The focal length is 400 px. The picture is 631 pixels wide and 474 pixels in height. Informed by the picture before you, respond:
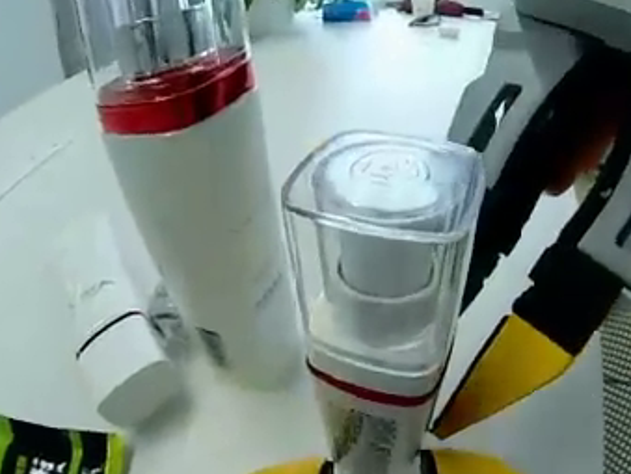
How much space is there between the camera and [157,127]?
0.088m

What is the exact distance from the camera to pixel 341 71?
0.533 metres

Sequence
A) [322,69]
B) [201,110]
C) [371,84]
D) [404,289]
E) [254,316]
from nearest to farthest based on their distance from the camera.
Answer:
[404,289]
[201,110]
[254,316]
[371,84]
[322,69]

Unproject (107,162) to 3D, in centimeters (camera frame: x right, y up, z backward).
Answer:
(-22.0, 8.1, -36.9)

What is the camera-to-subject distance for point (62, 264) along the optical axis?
0.241m

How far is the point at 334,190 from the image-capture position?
62mm

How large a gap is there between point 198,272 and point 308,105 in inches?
13.52

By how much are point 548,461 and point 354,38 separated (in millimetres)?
822

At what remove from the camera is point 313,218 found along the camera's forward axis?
0.059 meters

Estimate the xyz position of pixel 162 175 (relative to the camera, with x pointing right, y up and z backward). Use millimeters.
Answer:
(-39, 16, -96)

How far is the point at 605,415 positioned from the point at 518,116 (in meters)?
0.138

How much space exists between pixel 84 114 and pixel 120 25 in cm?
59.8

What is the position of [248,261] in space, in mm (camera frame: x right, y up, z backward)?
(-21, -7, -122)

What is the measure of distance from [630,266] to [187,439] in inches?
6.66

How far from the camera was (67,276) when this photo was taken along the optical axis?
0.205m

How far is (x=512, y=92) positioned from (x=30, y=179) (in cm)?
49.1

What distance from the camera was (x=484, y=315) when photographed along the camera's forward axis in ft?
0.594

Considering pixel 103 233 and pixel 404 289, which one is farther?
pixel 103 233

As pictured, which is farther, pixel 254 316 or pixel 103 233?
pixel 103 233

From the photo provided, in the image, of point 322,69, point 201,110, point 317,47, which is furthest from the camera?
point 317,47

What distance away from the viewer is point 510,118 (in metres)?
0.101

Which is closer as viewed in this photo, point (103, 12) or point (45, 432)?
point (103, 12)

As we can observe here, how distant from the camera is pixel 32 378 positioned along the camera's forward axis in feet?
0.561
